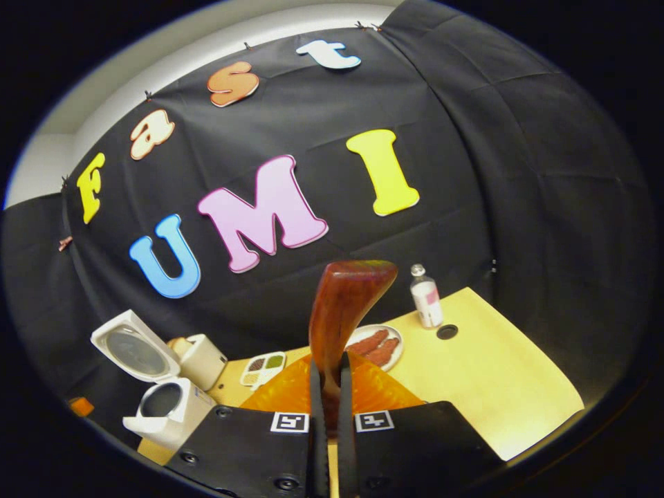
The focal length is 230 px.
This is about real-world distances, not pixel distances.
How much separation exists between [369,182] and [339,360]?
24.12 inches

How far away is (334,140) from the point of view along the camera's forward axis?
605mm

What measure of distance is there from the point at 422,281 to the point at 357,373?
0.401 m

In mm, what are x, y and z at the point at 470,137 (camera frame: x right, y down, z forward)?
(493, -453, 570)

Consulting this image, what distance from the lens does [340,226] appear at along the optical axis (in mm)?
655

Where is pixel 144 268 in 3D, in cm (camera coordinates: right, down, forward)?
(-73.8, 8.2, 62.9)

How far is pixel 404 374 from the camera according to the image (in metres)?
0.381

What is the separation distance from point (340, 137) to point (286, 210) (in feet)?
1.011

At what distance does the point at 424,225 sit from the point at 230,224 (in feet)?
2.015

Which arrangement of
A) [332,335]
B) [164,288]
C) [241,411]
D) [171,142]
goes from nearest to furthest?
[241,411]
[332,335]
[171,142]
[164,288]

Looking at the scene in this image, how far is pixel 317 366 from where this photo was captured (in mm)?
109

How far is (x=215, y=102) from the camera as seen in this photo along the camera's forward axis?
54.5 centimetres

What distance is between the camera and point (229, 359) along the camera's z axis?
0.743m

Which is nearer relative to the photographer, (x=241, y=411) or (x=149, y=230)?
(x=241, y=411)

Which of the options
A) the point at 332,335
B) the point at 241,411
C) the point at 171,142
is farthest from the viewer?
the point at 171,142

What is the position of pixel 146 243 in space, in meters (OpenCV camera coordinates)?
(-0.705, -0.029, 0.622)

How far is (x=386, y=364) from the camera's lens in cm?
42.0

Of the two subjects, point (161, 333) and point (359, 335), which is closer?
point (359, 335)

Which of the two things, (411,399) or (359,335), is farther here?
(359,335)

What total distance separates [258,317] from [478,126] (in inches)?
42.64

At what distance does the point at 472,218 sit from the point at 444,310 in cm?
39.6

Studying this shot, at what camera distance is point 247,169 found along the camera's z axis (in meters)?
0.607

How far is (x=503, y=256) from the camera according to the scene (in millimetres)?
646
